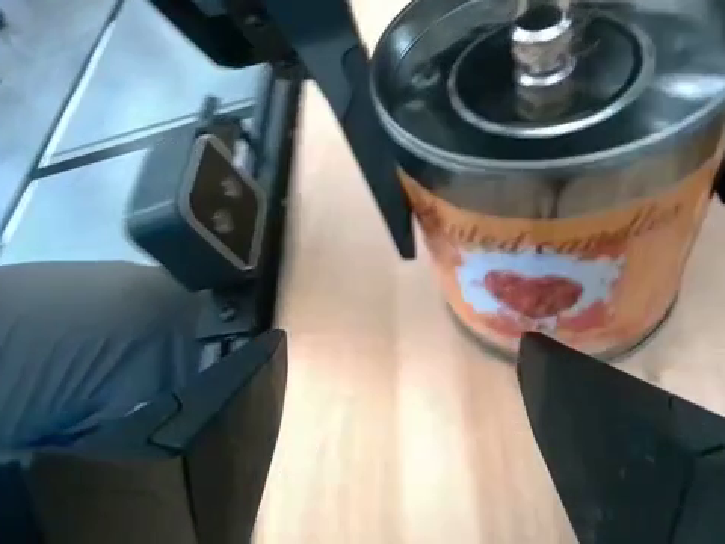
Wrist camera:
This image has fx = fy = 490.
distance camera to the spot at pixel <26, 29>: 294.9 centimeters.
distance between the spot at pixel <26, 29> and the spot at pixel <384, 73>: 378.4 centimeters.
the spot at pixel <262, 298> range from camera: 20.0 centimeters.
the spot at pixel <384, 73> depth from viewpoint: 11.1 centimeters.
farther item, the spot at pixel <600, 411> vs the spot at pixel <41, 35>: The spot at pixel <41, 35>.
